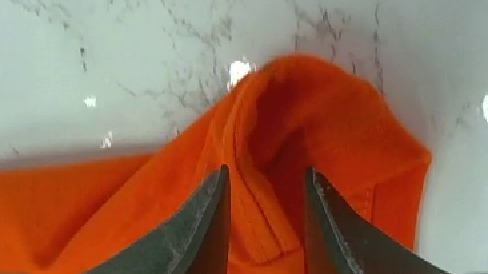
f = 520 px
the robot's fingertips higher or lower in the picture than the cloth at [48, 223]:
Higher.
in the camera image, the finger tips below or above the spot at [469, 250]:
Above.
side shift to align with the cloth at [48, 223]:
89mm to the left.
